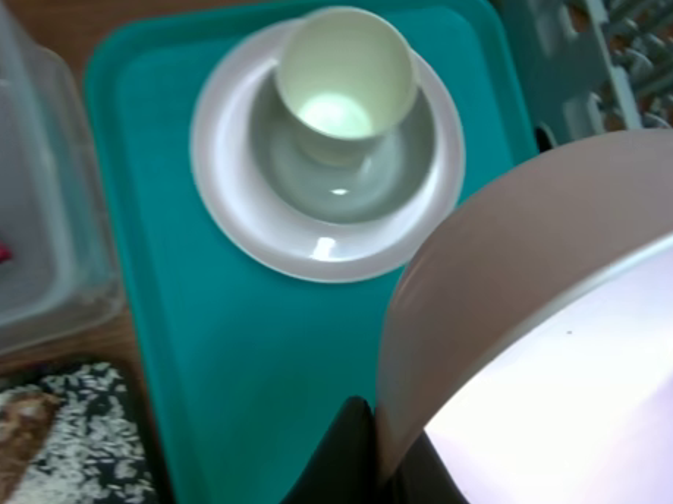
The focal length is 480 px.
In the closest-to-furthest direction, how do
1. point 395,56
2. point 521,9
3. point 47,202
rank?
point 47,202 < point 395,56 < point 521,9

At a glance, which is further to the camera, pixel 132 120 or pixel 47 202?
pixel 132 120

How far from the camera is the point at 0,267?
31.7 centimetres

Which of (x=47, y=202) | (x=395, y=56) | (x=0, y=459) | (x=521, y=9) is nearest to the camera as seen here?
(x=47, y=202)

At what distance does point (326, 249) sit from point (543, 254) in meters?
0.267

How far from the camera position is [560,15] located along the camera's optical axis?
0.295m

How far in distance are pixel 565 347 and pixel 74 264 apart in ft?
0.696

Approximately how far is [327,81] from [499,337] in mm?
233

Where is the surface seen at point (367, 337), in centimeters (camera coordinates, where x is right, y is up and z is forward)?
(2.2, -6.1, 33.7)

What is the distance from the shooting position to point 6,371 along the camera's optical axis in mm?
318

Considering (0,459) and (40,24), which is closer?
(0,459)

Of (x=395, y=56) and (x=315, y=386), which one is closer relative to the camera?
(x=395, y=56)

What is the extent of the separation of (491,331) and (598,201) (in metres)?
0.026

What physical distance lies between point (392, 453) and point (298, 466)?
11.17 inches

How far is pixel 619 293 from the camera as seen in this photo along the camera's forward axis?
0.376 feet

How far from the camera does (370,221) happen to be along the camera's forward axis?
0.333m

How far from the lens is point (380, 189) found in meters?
0.338

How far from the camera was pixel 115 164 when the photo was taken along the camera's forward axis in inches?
12.78

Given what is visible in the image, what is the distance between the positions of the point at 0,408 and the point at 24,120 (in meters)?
0.184

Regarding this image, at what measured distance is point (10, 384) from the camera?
1.037 feet

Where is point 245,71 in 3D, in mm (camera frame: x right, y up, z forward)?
(-61, 123, 329)

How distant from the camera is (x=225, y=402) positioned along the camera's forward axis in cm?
32.5

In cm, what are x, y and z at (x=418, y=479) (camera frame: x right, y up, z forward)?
(1.1, -3.0, 6.1)
